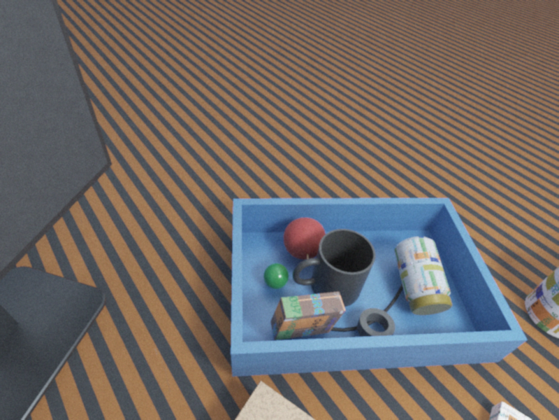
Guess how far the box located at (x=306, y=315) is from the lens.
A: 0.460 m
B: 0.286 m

A

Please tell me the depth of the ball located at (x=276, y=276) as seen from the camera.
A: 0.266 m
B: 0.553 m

B

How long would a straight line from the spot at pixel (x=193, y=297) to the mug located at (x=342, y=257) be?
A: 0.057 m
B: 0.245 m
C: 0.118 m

B

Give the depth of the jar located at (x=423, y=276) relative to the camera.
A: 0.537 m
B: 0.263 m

A

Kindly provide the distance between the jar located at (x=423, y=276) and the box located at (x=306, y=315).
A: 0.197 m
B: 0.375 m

A

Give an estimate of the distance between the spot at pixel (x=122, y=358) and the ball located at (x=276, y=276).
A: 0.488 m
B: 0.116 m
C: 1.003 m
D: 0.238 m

D

